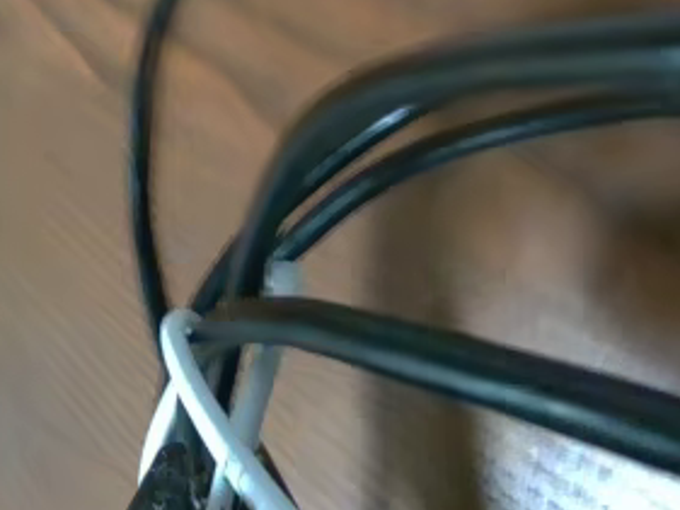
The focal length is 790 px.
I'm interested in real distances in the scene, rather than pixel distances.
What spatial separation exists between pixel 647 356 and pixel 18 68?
0.207 metres

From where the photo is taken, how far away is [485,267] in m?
0.137

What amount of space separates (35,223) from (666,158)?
18.5 cm

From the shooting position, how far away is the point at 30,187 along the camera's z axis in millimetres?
240

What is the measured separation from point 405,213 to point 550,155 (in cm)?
2.8

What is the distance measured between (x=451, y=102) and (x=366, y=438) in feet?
0.211

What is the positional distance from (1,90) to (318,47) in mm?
146

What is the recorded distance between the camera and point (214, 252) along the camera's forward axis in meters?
0.181

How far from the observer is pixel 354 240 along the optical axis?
0.505ft

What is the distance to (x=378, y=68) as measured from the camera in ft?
0.469

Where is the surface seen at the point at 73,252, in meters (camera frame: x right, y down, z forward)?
(-0.078, -0.001, 0.222)

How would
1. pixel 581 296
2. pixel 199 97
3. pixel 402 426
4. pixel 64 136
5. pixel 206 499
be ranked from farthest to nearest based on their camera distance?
pixel 64 136, pixel 199 97, pixel 402 426, pixel 581 296, pixel 206 499

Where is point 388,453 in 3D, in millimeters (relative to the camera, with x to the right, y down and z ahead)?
(8, 36, 150)

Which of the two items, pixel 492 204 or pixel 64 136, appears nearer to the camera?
pixel 492 204

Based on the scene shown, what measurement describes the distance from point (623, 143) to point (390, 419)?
6.2cm

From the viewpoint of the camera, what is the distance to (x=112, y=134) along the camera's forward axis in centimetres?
20.8

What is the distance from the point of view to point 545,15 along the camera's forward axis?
0.423ft

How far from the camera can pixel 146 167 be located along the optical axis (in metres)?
0.197

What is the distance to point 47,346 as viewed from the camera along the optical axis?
0.235 m

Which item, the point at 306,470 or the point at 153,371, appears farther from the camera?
the point at 153,371

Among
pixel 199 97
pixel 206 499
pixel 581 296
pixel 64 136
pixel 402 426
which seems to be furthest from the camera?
pixel 64 136

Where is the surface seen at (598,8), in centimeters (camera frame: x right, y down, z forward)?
(3.7, -3.6, 12.3)

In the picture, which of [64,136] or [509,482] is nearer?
[509,482]
